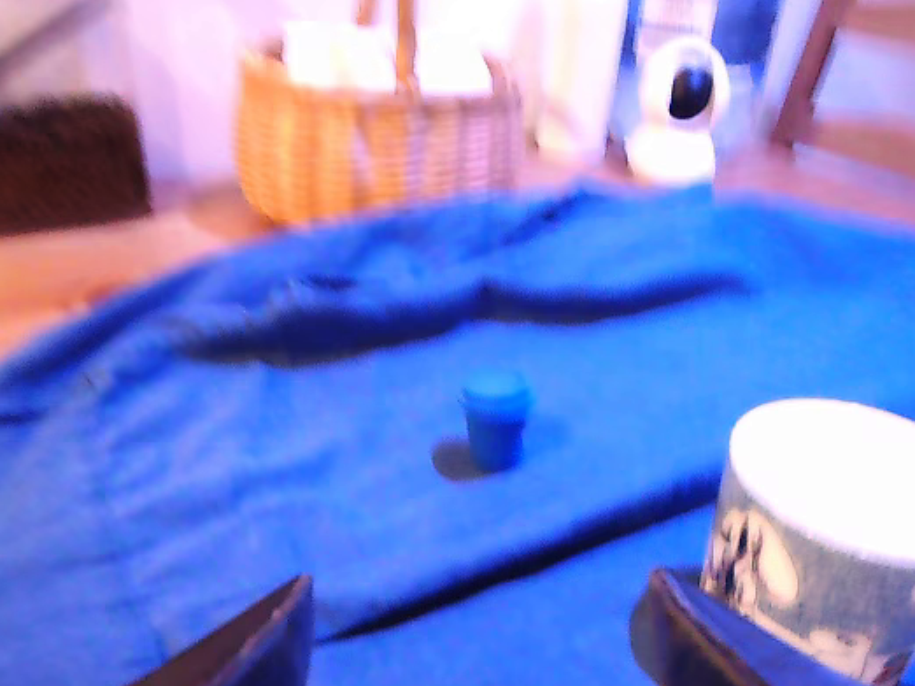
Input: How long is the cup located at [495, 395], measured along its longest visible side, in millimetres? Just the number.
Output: 47
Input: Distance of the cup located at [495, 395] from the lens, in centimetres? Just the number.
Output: 35.4
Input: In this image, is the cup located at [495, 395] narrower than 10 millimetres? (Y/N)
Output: N
